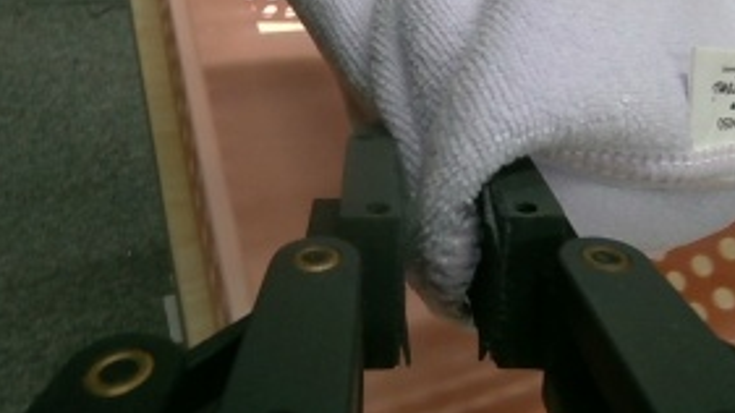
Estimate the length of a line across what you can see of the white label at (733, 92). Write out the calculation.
Physical size ≈ 2.4 cm
Edges: (733, 50), (733, 147)
Size in pixels = 147 − 50 = 97 px
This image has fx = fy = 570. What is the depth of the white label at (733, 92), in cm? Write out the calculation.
Depth = focal length × physical size / size in pixels = 570 × 2.4 / 97 = 14.1 cm
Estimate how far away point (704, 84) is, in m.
0.130
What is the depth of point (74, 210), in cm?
87.8
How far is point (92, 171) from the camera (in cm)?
92.7
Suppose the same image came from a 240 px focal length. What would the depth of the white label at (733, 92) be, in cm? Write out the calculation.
Depth = focal length × physical size / size in pixels = 240 × 2.4 / 97 = 5.9 cm
